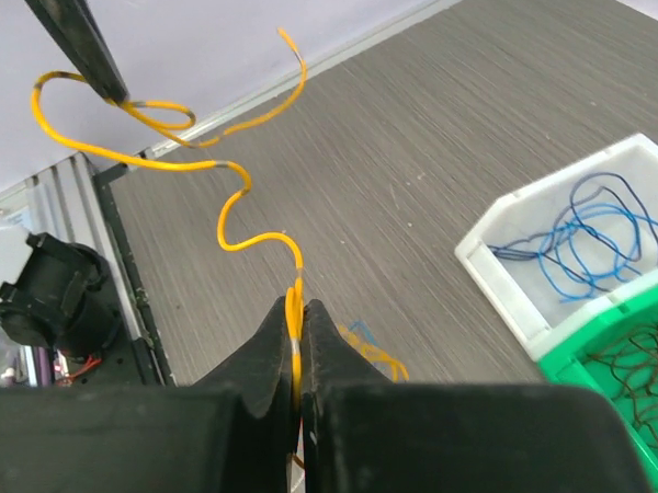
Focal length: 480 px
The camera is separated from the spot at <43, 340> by 39.7 cm.
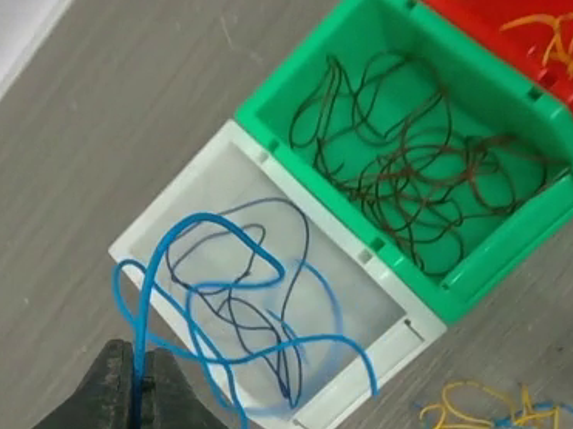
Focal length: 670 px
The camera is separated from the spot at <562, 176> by 41.6 cm.
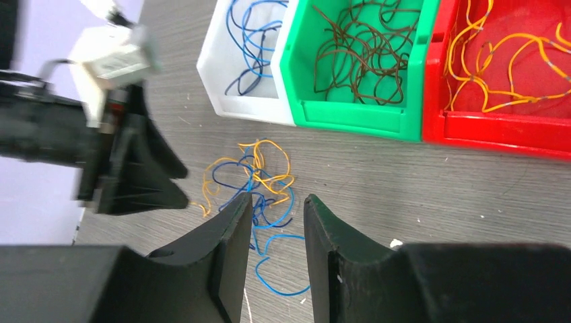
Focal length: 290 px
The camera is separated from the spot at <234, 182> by 36.8 cm.
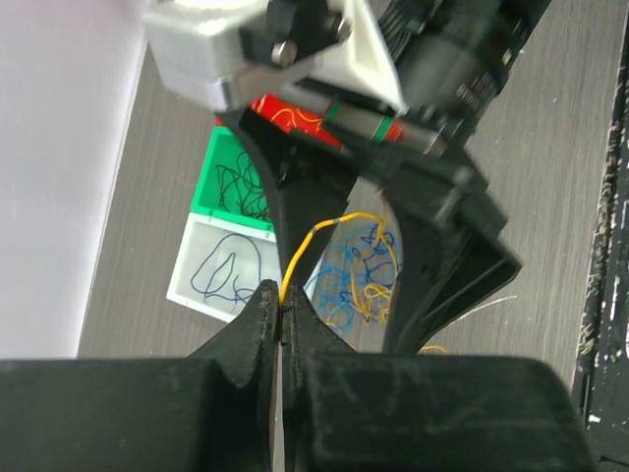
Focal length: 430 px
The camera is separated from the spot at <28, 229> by 61.8 cm.
